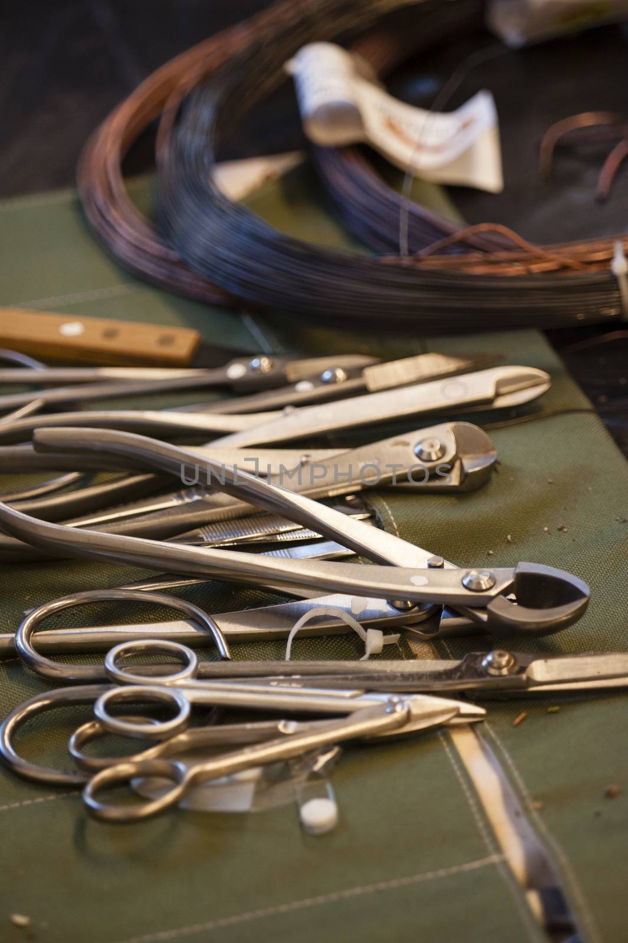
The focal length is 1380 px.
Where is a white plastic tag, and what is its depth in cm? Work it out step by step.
Pixel: (395, 122)
Edges: (286, 67), (500, 167)
Size in pixels = sqrt((500 - 286)^2 + (167 - 67)^2) = 236 px
Physical size: about 10.3 cm
Depth = focal length * physical size / size in pixels = 1380 * 10.3 / 236 = 60.2 cm
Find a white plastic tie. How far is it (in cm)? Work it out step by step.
Pixel: (345, 617)
Edges: (295, 622), (398, 640)
Size in pixels = sqrt((398 - 295)^2 + (640 - 622)^2) = 105 px
Physical size: about 3.1 cm
Depth = focal length * physical size / size in pixels = 1380 * 3.1 / 105 = 40.7 cm
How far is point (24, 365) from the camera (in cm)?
52.1
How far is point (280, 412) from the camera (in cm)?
47.6
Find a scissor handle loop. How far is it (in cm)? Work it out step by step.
Pixel: (100, 596)
Edges: (15, 647), (206, 613)
Size in pixels = sqrt((206 - 15)^2 + (647 - 613)^2) = 194 px
Physical size: about 5.7 cm
Depth = focal length * physical size / size in pixels = 1380 * 5.7 / 194 = 40.5 cm
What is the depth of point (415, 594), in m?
0.398
